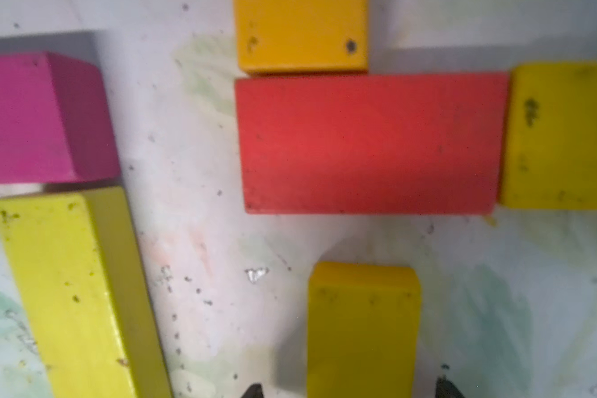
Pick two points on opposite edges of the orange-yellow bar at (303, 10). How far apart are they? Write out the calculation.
Physical size ≈ 2.8 cm
Opposite edges: (234, 10), (368, 10)
Size in the image = 368 - 234 = 134 px
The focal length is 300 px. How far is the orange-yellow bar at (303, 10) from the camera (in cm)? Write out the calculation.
Depth = focal length * physical size / size in the image = 300 * 2.8 / 134 = 6.3 cm
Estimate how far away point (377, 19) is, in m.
0.07
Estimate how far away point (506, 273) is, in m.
0.09
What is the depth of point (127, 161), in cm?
8.8
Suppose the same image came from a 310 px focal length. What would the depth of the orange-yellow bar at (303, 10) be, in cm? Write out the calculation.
Depth = focal length * physical size / size in the image = 310 * 2.8 / 134 = 6.5 cm
